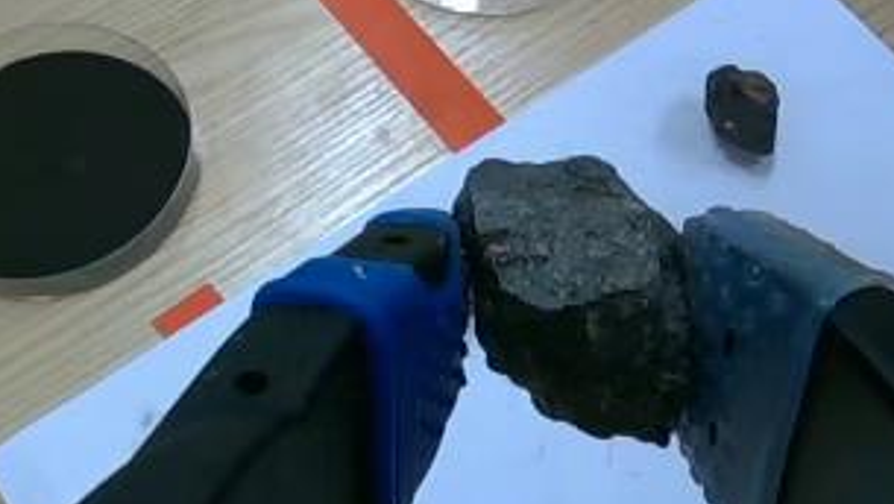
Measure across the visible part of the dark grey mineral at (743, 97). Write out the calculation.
Physical span: about 2.4 cm
Edges: (743, 68), (743, 150)
Span in the image = 150 - 68 = 82 px
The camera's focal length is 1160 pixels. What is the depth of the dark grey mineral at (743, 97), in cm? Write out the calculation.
Depth = focal length * physical span / span in the image = 1160 * 2.4 / 82 = 34.0 cm
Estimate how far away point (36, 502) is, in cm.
29.3
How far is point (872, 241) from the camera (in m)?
0.333
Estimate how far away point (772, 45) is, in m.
0.364
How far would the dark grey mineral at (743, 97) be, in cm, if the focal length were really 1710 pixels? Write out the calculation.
Depth = focal length * physical span / span in the image = 1710 * 2.4 / 82 = 50.0 cm
